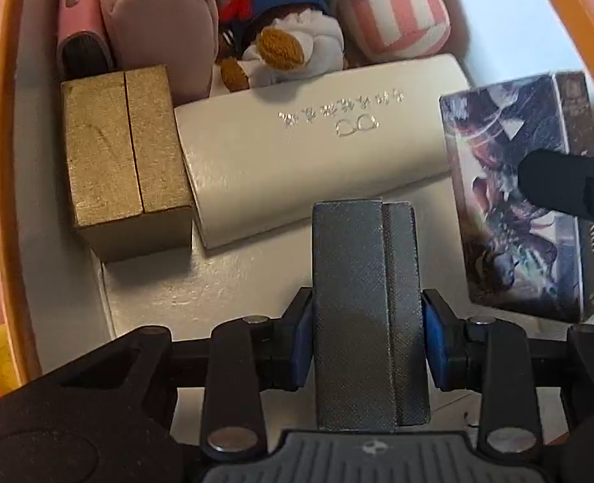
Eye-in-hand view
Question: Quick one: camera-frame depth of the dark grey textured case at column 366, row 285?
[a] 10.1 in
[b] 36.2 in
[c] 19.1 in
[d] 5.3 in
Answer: d

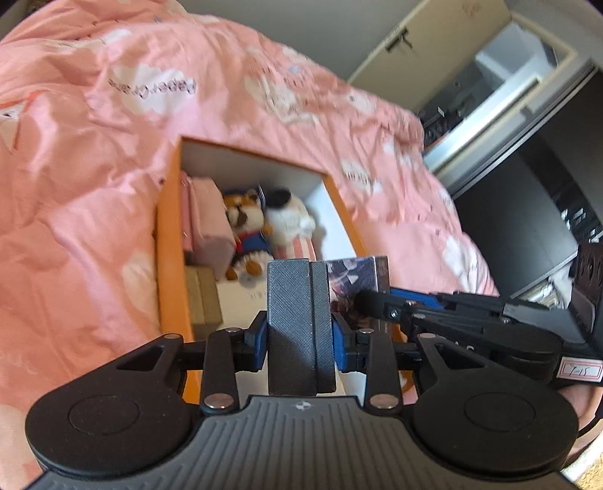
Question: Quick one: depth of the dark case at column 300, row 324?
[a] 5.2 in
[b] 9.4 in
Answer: a

